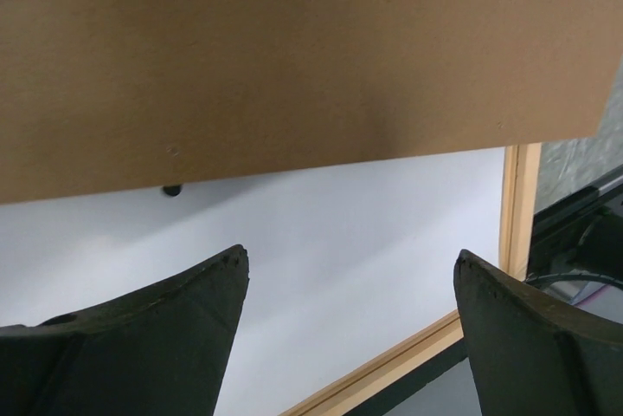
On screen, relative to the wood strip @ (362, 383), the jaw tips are higher.
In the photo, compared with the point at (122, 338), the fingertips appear higher.
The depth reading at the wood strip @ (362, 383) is 11 inches.
